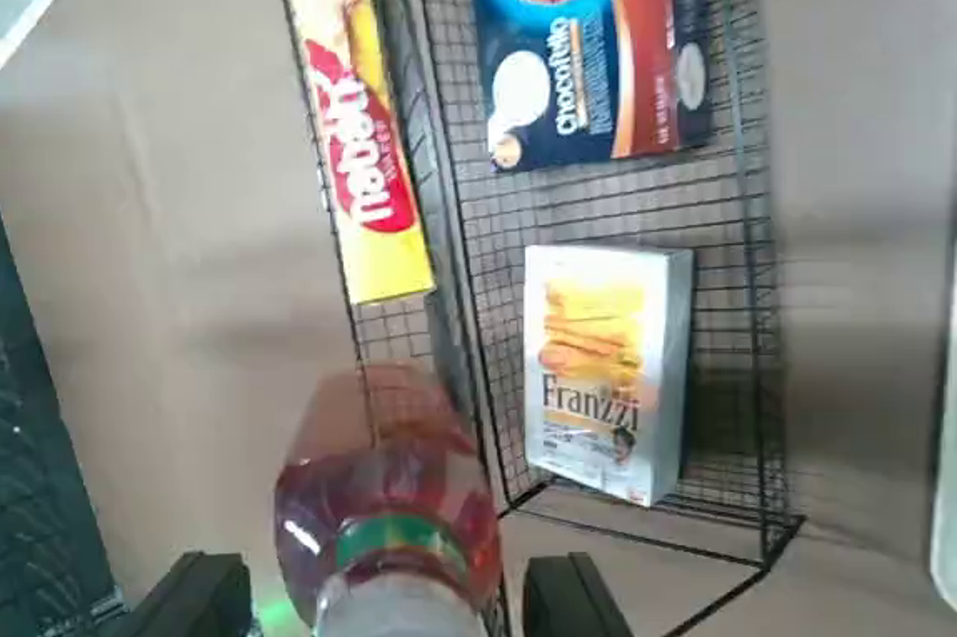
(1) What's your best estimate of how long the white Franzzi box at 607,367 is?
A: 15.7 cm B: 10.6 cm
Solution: A
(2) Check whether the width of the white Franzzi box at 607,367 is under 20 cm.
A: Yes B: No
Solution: A
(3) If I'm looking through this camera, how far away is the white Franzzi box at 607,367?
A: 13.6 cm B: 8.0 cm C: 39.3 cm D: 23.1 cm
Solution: C
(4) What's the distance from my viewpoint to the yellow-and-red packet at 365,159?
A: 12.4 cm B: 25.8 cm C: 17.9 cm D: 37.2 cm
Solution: B
